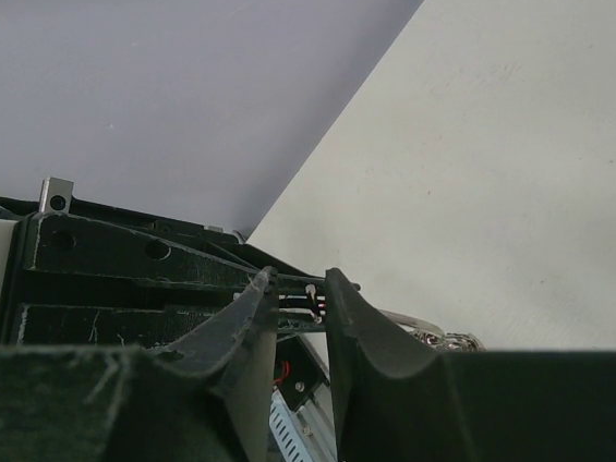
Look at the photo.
Prompt: Depth reading at the point at (137, 289)?
Response: 16.7 cm

Prompt: How far back from the lens is the point at (329, 406)?
Response: 55.6 cm

Prompt: Of the point at (97, 206) and the point at (467, 168), which lies nearer to the camera?
Response: the point at (97, 206)

